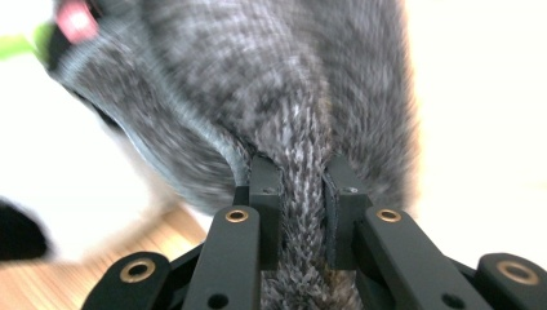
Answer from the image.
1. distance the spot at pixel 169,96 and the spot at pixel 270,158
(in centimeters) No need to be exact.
5
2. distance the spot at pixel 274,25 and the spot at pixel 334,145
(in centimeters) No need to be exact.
4
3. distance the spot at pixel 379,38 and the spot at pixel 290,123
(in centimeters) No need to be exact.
5
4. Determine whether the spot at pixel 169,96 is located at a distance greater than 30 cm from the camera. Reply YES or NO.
NO
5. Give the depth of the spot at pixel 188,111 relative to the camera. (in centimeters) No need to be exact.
10
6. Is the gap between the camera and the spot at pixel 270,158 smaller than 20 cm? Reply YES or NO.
YES
